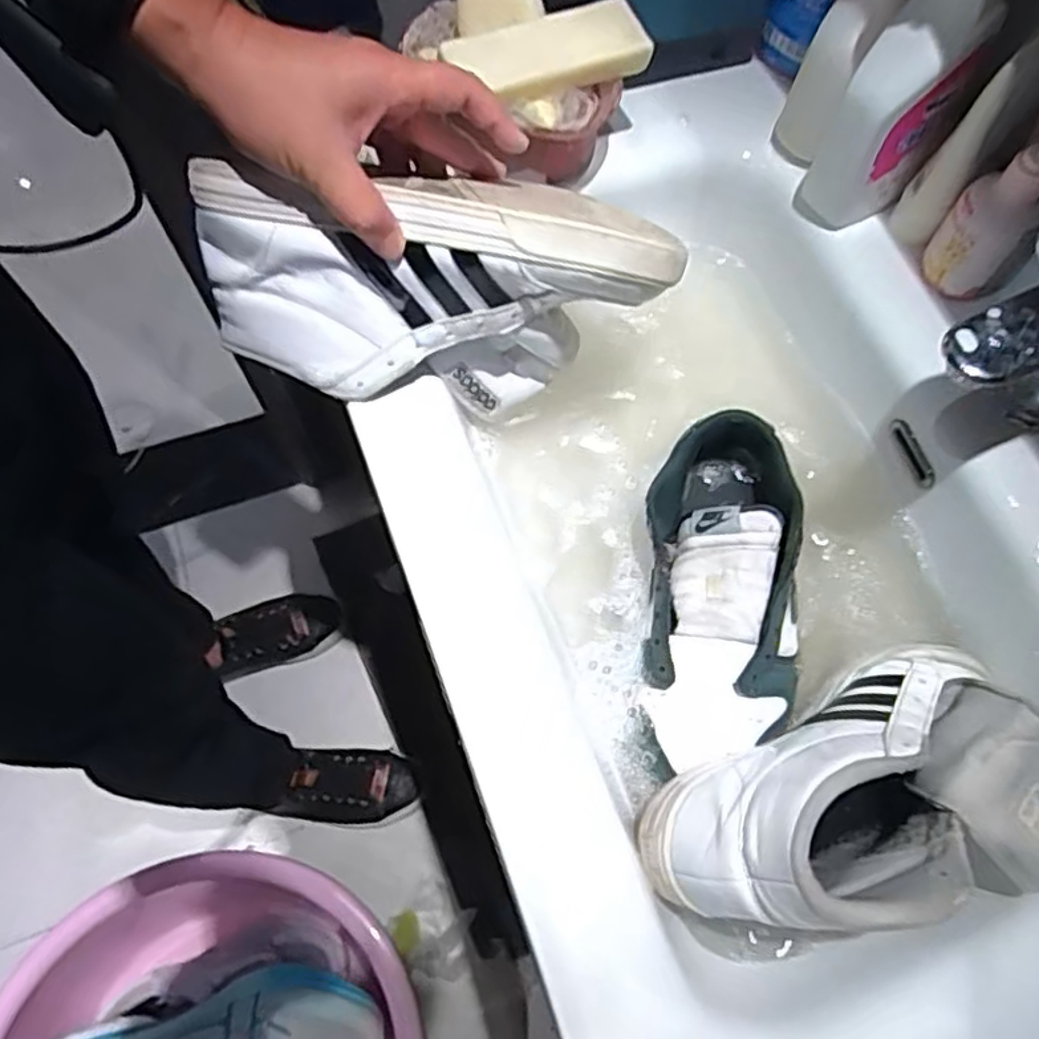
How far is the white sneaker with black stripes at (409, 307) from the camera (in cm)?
48.7
